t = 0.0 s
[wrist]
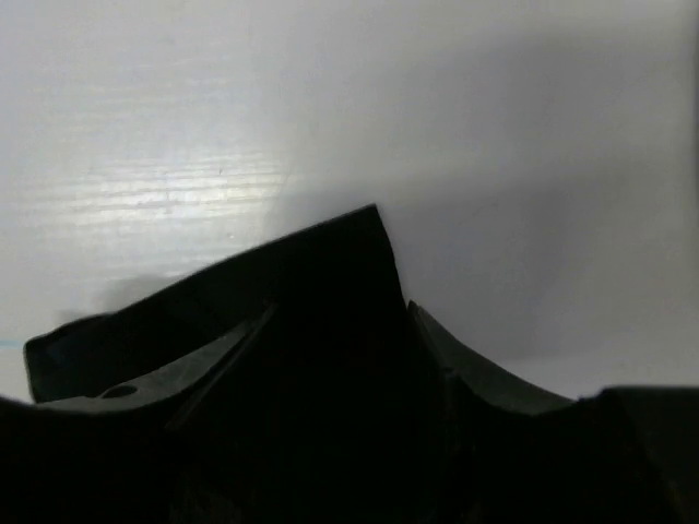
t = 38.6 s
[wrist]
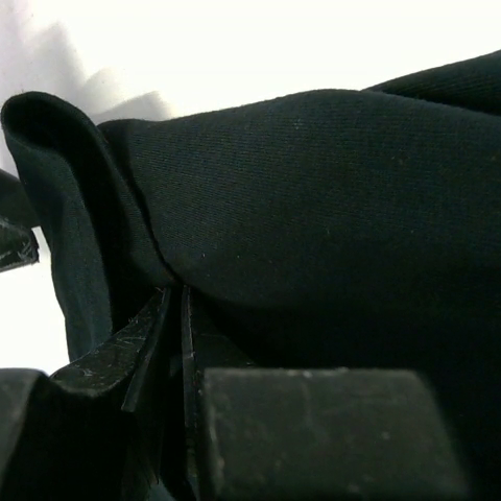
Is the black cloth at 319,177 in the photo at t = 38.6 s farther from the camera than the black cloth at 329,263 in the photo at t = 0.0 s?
No.
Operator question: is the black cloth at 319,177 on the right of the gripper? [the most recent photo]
Yes.
